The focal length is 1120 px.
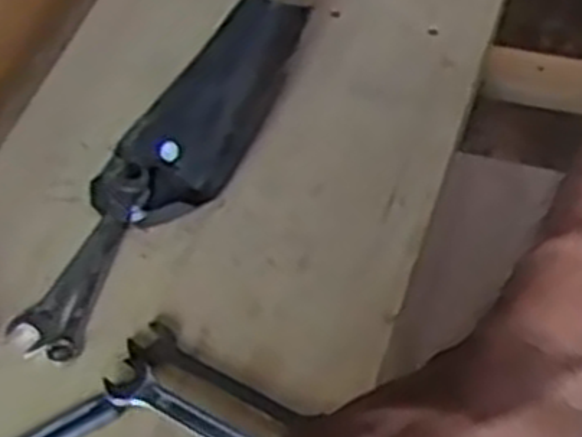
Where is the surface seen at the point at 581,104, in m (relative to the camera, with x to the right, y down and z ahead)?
(0.203, -0.080, 0.772)

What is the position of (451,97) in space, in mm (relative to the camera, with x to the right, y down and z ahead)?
(106, -80, 731)

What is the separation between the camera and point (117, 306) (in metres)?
0.645

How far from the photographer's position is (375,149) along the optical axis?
2.329 ft

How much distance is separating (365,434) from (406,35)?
1.669 feet

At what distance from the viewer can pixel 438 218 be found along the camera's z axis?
2.142ft

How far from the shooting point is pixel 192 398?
23.56 inches

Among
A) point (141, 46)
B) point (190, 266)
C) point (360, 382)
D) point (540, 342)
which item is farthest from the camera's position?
point (141, 46)

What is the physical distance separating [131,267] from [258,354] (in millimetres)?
100

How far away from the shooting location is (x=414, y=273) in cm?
63.6

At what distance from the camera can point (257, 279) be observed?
0.649 metres

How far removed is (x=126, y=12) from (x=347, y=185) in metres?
0.227

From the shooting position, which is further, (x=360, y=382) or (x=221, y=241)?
(x=221, y=241)

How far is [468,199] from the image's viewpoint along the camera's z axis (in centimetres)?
65.4

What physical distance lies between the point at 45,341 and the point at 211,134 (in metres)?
0.161

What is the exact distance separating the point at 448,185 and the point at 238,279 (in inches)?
5.43

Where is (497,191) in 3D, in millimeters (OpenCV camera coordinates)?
(122, -16, 652)

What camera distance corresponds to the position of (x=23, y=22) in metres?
0.865

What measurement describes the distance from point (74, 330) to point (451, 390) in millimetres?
369

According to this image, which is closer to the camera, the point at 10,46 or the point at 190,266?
the point at 190,266

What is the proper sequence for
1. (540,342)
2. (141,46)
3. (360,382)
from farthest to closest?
(141,46)
(360,382)
(540,342)

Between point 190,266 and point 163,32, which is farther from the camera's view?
point 163,32

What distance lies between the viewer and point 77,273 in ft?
2.159
